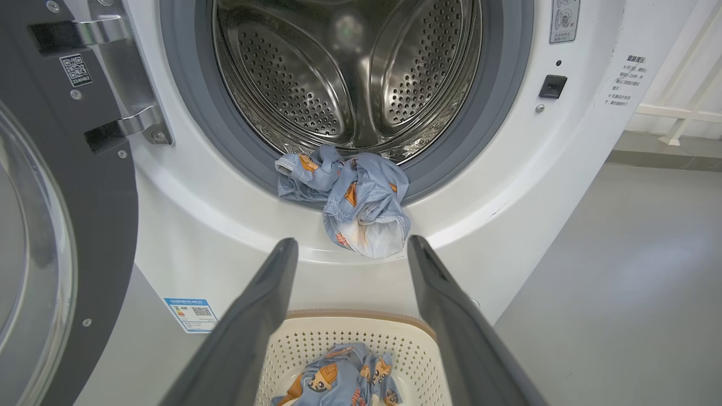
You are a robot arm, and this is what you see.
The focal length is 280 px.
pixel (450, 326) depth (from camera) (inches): 2.7
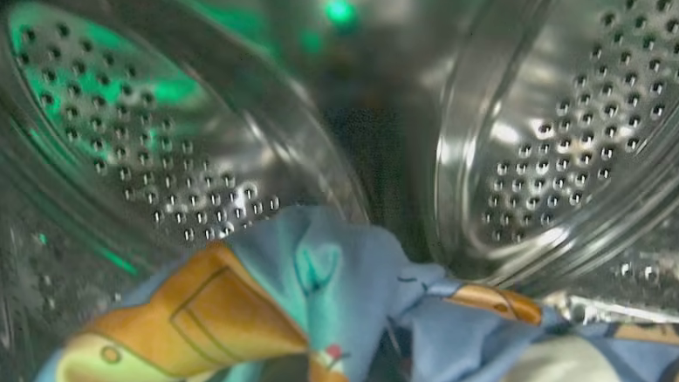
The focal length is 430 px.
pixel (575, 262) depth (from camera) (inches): 12.7
